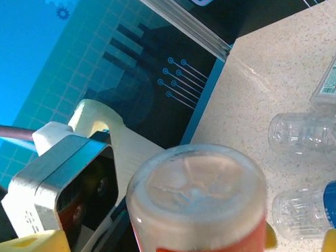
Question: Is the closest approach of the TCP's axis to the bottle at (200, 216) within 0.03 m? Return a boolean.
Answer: True

